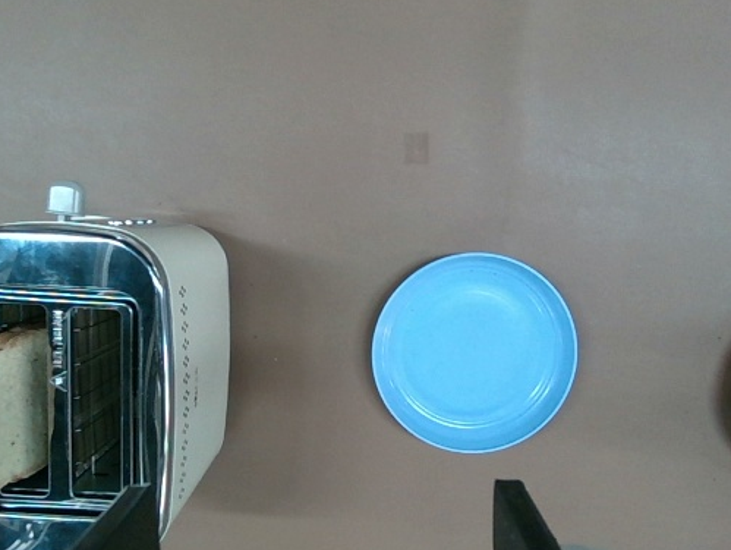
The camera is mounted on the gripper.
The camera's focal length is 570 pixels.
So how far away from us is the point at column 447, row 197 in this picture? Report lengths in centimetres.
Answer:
It's about 55.2 cm away.
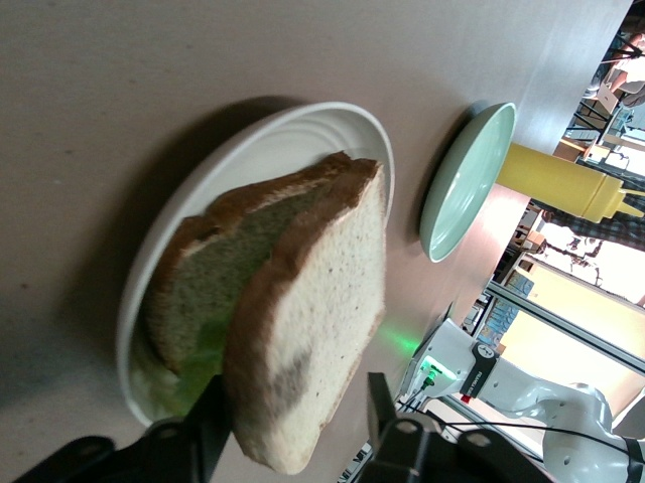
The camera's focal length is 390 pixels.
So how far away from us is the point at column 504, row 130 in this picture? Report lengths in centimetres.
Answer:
It's about 47.5 cm away.
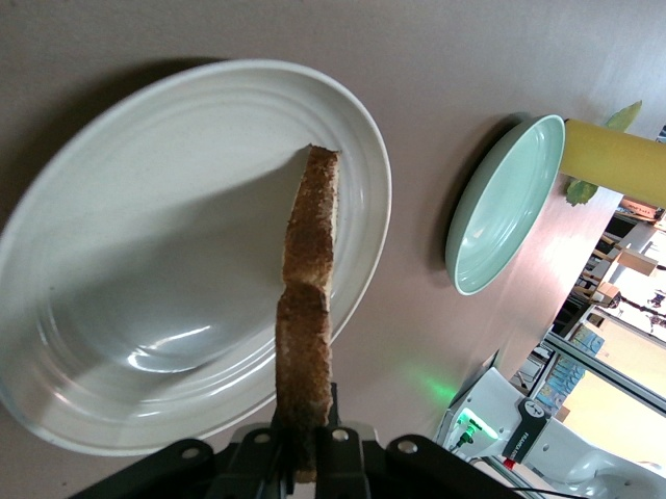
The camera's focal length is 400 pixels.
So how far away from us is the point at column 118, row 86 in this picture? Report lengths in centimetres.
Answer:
It's about 14.1 cm away.
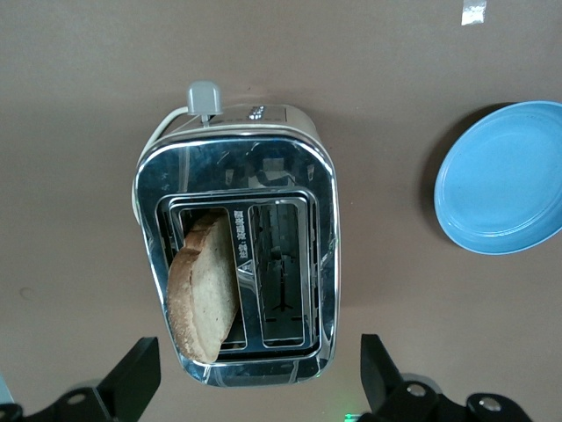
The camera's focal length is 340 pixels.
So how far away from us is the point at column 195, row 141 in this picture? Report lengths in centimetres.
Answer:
It's about 23.2 cm away.
